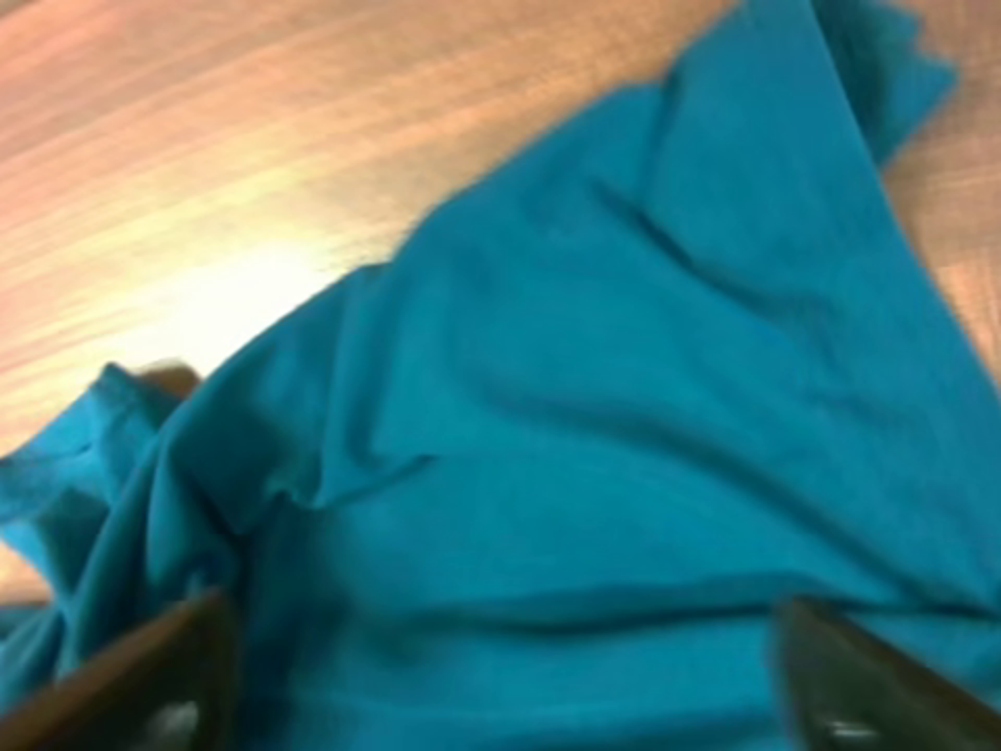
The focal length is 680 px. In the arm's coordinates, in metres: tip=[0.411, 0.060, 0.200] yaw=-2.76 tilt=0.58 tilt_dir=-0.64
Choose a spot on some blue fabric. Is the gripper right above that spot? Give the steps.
Blue fabric: pixel (616, 424)
Spot straight below the gripper: (676, 487)
Error right in the image ~ -0.025 m
Error up in the image ~ 0.026 m
Image right, in the arm's axes = (cos(yaw), sin(yaw)) = (cos(-2.76), sin(-2.76)) = (-0.928, -0.372)
Image up, in the arm's axes = (-sin(yaw), cos(yaw)) = (0.372, -0.928)
Move = error right * image right + error up * image up = -0.025 * (-0.928, -0.372) + 0.026 * (0.372, -0.928) = (0.033, -0.015) m
Target = tip + move = (0.411, 0.060) + (0.033, -0.015) = (0.444, 0.045) m
Length of the move = sqrt(0.033**2 + (-0.015)**2) = 0.036 m
Lined up (within 0.02 m)? 0.036 >= 0.02, so no
